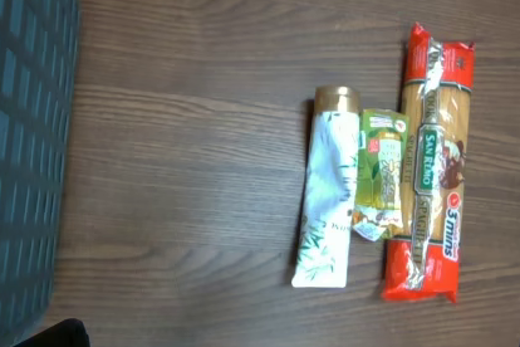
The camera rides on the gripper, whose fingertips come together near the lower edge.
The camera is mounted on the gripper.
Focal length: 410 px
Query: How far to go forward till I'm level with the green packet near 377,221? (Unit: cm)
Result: 30 centimetres
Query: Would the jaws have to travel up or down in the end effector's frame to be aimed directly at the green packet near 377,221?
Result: down
